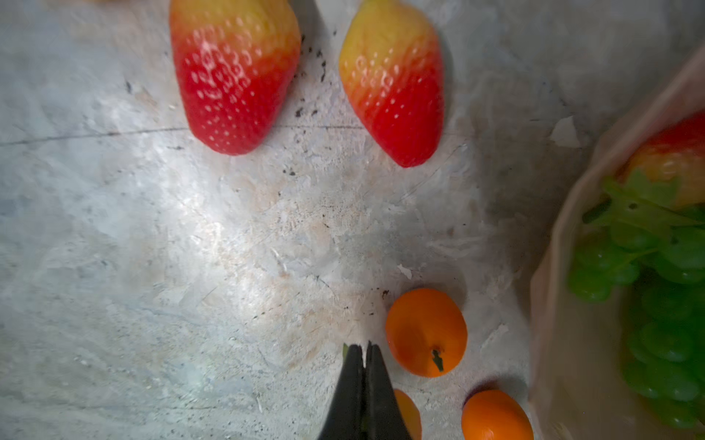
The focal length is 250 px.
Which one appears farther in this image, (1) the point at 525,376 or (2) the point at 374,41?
(1) the point at 525,376

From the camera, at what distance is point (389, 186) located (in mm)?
127

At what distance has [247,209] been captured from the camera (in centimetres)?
11.9

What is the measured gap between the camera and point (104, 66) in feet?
0.32

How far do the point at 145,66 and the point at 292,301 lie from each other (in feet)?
0.38

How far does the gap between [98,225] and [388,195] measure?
0.13 metres

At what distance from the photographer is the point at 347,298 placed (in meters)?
0.14

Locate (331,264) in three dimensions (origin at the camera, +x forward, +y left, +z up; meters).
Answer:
(0.133, 0.017, -0.024)

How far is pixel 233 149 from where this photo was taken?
9.9 cm

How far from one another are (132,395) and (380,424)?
154mm

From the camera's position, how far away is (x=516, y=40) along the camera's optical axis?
11.9cm

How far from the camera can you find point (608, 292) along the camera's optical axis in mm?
140

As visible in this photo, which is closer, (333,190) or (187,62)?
(187,62)

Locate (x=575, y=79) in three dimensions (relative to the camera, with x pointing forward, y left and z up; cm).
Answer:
(12.8, -11.0, 6.7)

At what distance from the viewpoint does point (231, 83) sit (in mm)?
82

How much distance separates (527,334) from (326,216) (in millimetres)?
155

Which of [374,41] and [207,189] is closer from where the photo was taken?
[374,41]

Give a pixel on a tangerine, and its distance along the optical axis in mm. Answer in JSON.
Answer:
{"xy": [426, 332], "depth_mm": 121}
